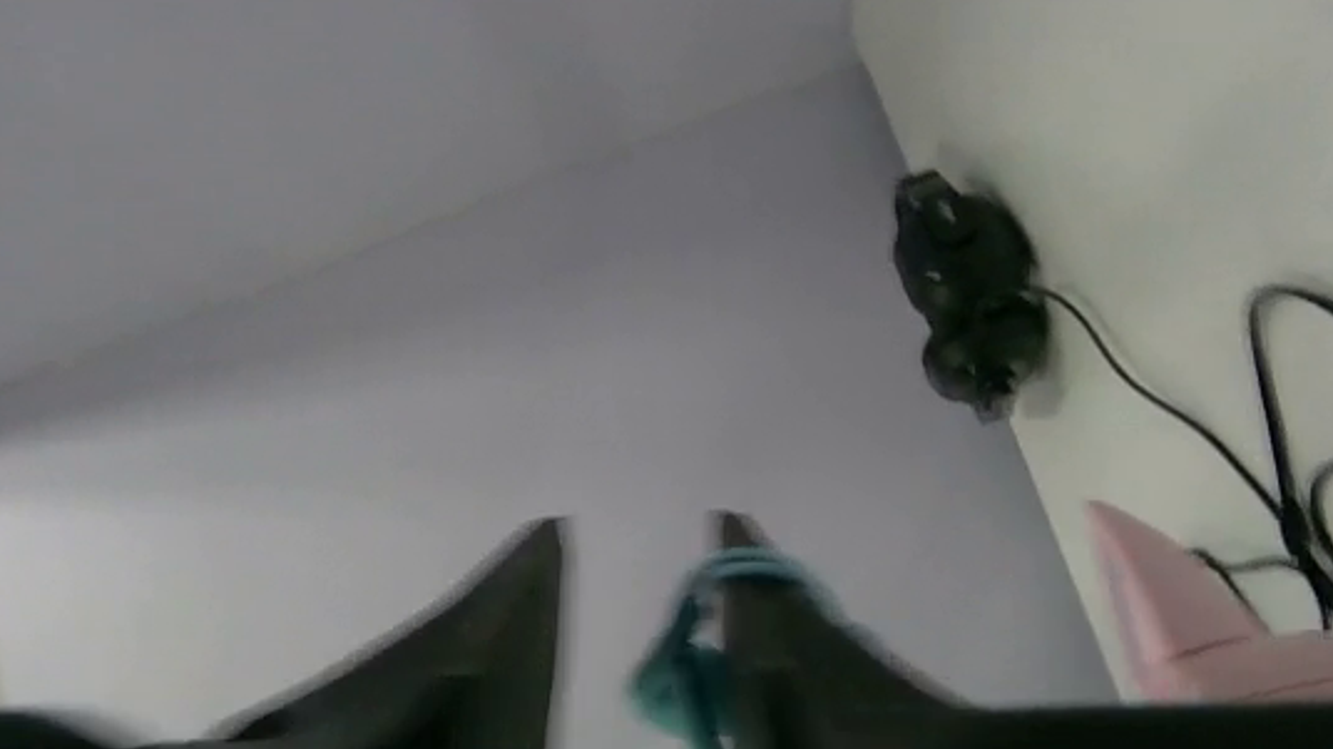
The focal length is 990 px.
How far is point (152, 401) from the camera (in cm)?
92.7
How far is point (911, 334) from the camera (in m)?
0.832
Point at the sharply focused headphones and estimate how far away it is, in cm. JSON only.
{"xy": [961, 252], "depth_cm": 56.1}
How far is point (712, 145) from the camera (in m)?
0.885
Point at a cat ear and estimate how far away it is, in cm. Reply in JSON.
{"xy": [1177, 610], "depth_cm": 18.5}
